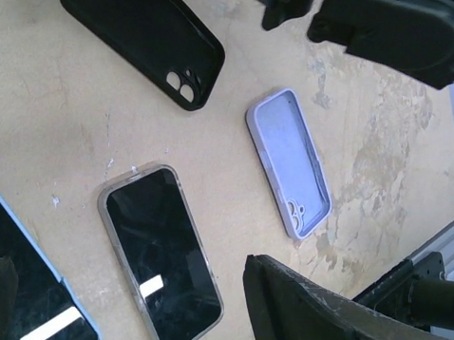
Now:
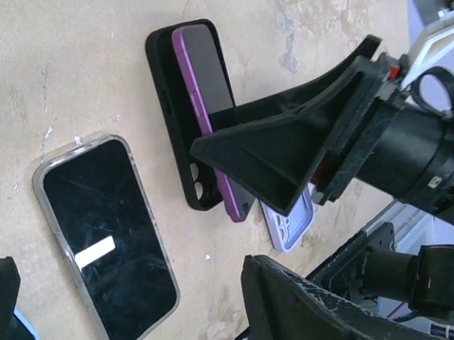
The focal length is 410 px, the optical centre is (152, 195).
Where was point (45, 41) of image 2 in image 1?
[108, 90]
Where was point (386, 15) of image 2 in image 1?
hidden
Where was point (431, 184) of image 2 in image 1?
moved
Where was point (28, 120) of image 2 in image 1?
[94, 152]
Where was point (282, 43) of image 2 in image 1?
[314, 82]
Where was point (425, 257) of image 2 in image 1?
out of view
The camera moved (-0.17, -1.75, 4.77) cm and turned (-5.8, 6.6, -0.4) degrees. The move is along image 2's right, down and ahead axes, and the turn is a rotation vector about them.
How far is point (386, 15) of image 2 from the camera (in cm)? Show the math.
In image 1: hidden, so can't triangulate
Estimated depth ≈ 58.2 cm
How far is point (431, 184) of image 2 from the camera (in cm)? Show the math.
In image 1: it moved, so can't triangulate
Estimated depth ≈ 23.8 cm
